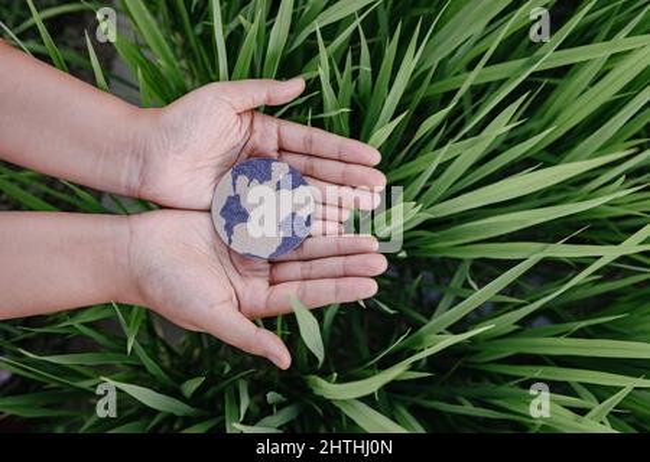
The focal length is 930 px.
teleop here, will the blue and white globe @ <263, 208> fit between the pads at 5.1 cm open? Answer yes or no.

No.

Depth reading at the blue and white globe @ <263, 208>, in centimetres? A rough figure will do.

About 65 cm.

